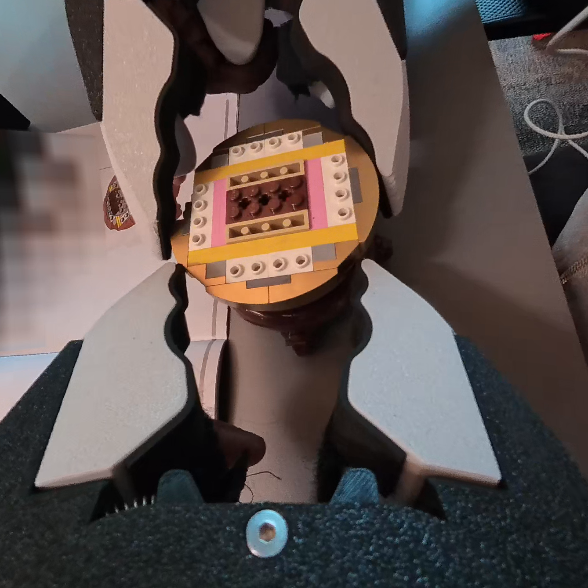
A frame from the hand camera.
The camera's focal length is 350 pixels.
dist pixel (326, 535) to pixel (459, 91) (centimetres) = 24.7
farther object (pixel (509, 210) | pixel (326, 535)) = pixel (509, 210)
lens-to-pixel (571, 148) distance (centimetres) = 28.7
pixel (432, 132) range from camera (centimetres) = 21.0
pixel (260, 463) z distance from camera (centimetres) = 16.1
range to pixel (284, 109) (centimetres) = 24.2
